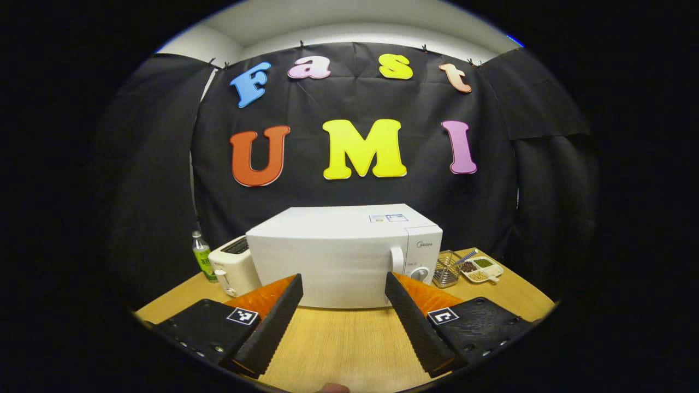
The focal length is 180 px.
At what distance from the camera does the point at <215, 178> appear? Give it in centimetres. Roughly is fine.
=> Around 70 centimetres
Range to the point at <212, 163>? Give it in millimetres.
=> Around 683 millimetres
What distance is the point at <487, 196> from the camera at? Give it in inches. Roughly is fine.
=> Around 29 inches
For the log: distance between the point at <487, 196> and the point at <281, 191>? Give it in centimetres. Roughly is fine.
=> Around 106 centimetres
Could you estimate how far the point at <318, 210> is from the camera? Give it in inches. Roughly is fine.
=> Around 22 inches
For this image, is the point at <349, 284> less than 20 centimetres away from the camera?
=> Nope
